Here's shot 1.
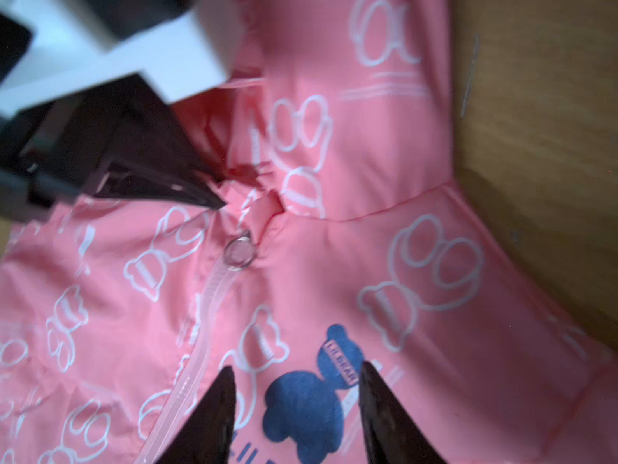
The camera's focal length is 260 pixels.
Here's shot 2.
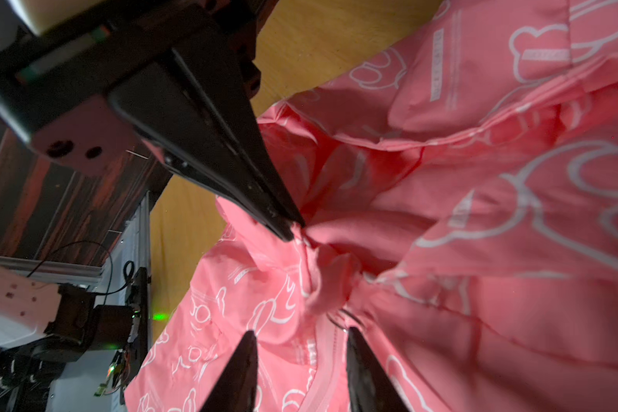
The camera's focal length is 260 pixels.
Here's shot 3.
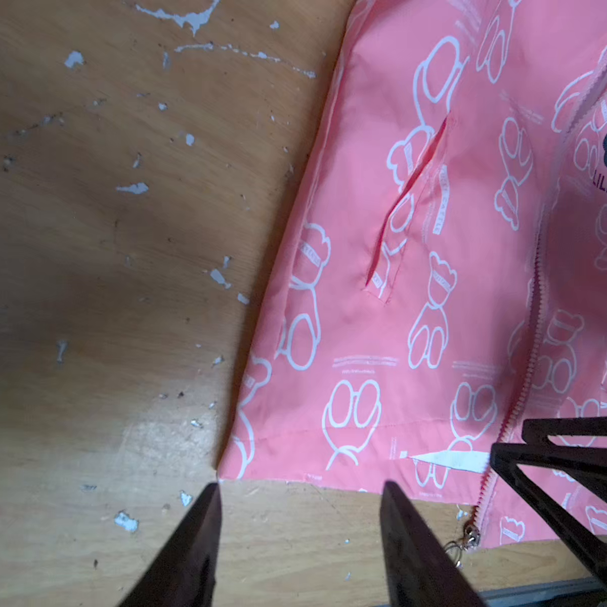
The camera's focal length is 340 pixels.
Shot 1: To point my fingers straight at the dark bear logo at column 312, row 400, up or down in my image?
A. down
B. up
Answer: A
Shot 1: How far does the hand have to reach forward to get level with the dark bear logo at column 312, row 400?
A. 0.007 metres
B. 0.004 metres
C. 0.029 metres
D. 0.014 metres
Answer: C
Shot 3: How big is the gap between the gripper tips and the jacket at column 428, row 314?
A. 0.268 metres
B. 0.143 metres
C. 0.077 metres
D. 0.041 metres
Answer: B
